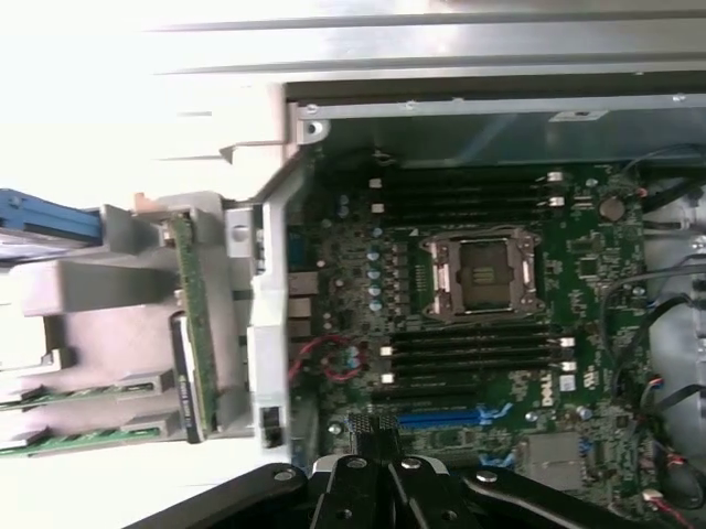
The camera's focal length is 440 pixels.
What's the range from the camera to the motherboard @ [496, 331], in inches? About 14.3 in
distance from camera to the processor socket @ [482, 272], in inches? About 14.3 in
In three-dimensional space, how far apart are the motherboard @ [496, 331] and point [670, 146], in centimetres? About 19.2 cm
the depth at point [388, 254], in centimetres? About 36.3 cm
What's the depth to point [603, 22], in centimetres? About 38.7 cm
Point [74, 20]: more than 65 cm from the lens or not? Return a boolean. False
